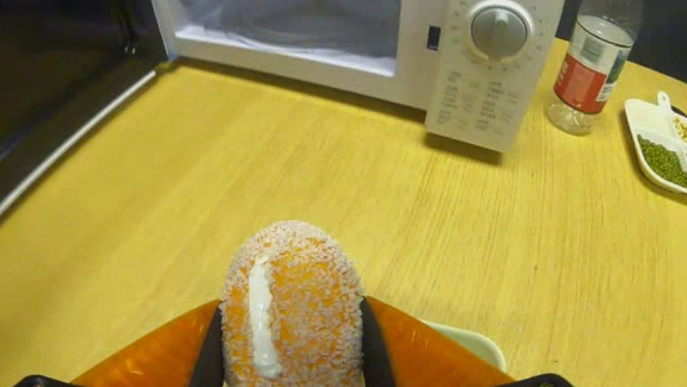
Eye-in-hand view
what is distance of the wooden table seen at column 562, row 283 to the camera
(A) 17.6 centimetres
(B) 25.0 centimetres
(B) 25.0 centimetres
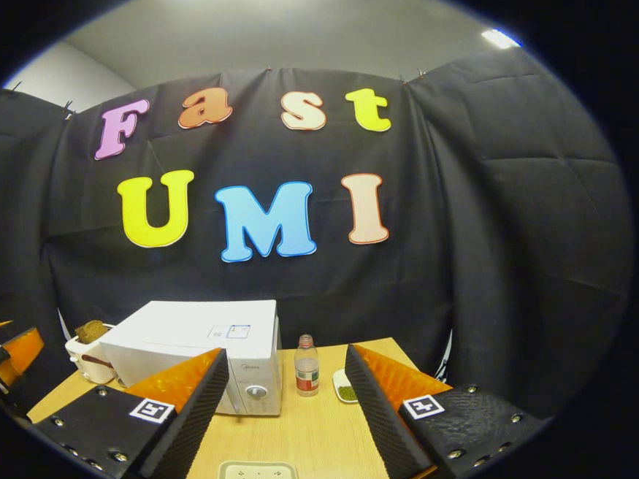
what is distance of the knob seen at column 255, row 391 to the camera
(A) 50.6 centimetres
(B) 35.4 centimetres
(B) 35.4 centimetres
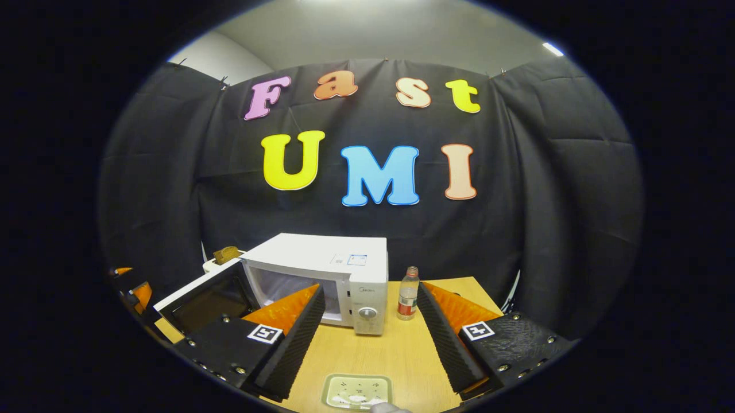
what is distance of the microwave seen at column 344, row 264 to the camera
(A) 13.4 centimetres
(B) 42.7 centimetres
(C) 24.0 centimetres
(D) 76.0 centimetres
(B) 42.7 centimetres
